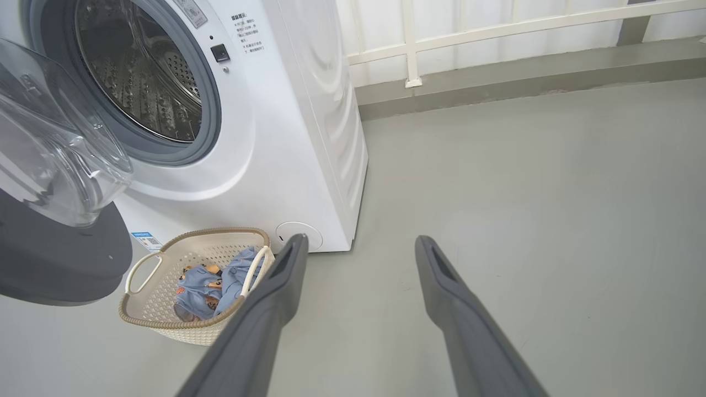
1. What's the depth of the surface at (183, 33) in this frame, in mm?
around 372 millimetres
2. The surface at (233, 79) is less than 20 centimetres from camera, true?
no
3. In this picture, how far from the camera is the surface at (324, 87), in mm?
around 519 millimetres
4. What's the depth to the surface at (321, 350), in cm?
around 48.4 centimetres
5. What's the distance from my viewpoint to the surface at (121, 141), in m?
around 0.514 metres
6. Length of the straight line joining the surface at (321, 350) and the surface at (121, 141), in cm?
around 54.3 centimetres
